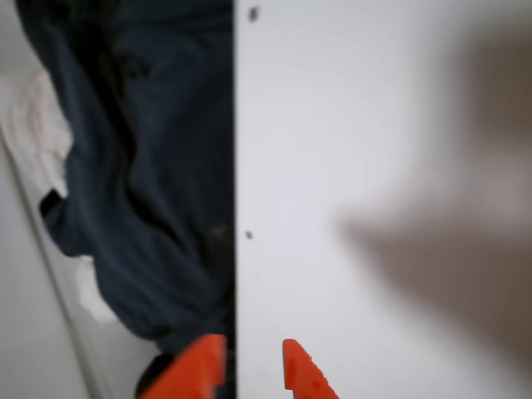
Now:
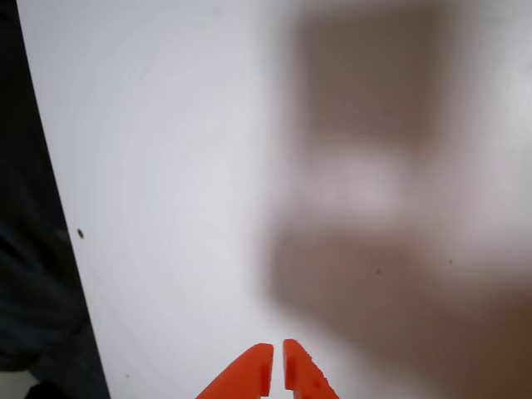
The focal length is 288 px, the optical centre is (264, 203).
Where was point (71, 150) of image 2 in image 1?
[259, 165]
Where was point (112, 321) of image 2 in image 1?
[261, 320]
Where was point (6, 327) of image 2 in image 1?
[154, 302]
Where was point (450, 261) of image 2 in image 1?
out of view
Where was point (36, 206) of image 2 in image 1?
[202, 206]
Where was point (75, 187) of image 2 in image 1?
[254, 196]
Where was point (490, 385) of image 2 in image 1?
out of view
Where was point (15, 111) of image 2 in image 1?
[200, 127]
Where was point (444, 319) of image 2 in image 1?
out of view
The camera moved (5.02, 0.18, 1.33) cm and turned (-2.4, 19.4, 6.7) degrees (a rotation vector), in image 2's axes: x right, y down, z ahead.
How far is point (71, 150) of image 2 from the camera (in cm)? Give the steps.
Match in image 1: (259, 165)
Lens distortion: small
Without the rotation = (259, 165) rotated by (2.4, -19.4, -6.7) degrees = (151, 156)
Shift in x = 151 - 71 = 80 px
Pixels from centre = 151 - 264 = -113 px
Depth = (focal length * move right - pixels from centre * move ahead) / shift = (288 * 5.02 - (-113) * 1.33) / 80 = (1445.76 - (-150.29)) / 80 = 1596.05 / 80 = 20.0 cm
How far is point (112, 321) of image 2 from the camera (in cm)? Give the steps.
Match in image 1: (261, 320)
Lens distortion: small
Without the rotation = (261, 320) rotated by (2.4, -19.4, -6.7) degrees = (174, 317)
Shift in x = 174 - 112 = 62 px
Pixels from centre = 174 - 264 = -90 px
Depth = (focal length * move right - pixels from centre * move ahead) / shift = (288 * 5.02 - (-90) * 1.33) / 62 = (1445.76 - (-119.7)) / 62 = 1565.46 / 62 = 25.2 cm
